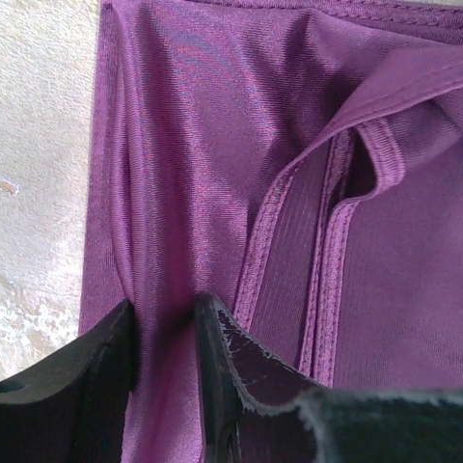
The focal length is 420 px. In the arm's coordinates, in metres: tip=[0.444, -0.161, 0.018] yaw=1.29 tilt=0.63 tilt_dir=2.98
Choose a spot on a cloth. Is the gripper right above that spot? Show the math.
Cloth: at (344, 153)
Going straight down, the gripper lands at: (171, 305)
Error right in the picture ≈ 0.056 m
Error up in the picture ≈ 0.054 m
Picture right, in the arm's axes = (cos(yaw), sin(yaw)) = (cos(1.29), sin(1.29)) = (0.277, 0.961)
Picture up, in the arm's axes = (-sin(yaw), cos(yaw)) = (-0.961, 0.277)
Move = error right × picture right + error up × picture up = 0.056 × (0.277, 0.961) + 0.054 × (-0.961, 0.277) = (-0.036, 0.069) m
New position = tip + move = (0.444, -0.161) + (-0.036, 0.069) = (0.408, -0.092) m
Length of the move = √((-0.036)² + 0.069²) = 0.078 m
Lined up (within 0.02 m)? 0.078 ≥ 0.02, so no
